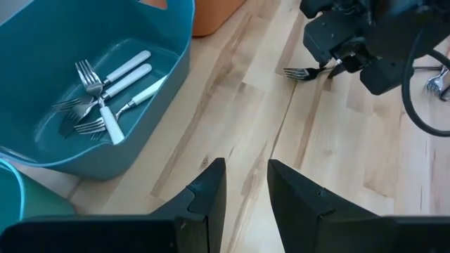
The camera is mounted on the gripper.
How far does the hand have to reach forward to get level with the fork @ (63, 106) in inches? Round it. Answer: Approx. 9 in.
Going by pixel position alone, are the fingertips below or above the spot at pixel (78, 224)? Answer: Above.
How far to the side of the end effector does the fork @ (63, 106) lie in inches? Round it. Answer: Left by 10 in.
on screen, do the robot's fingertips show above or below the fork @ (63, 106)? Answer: Below.
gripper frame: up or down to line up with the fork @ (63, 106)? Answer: Down.
